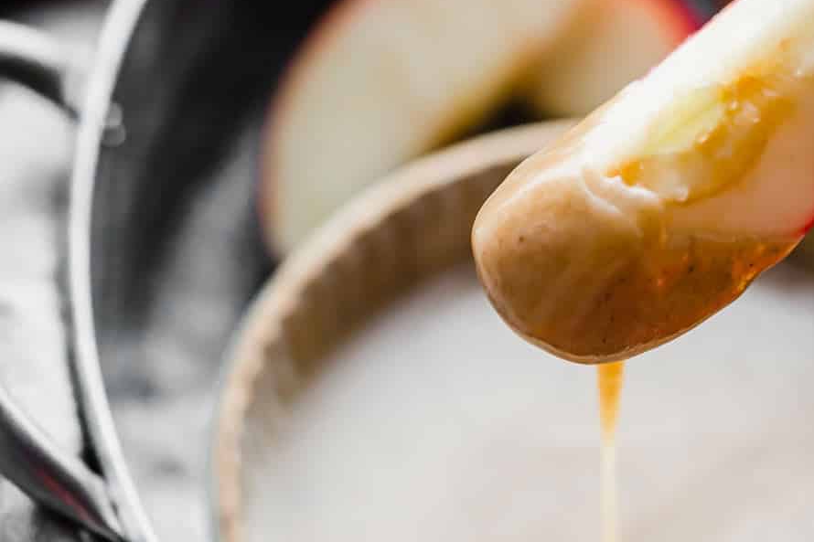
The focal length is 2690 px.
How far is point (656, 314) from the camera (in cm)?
32.0
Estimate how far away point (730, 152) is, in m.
0.318
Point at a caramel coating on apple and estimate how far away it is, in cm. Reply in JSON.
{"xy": [602, 260], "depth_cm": 31.4}
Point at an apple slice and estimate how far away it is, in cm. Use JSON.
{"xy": [705, 157], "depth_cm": 31.7}
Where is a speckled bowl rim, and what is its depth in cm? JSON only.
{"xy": [512, 154], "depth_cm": 40.5}
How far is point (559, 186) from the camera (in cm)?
31.4
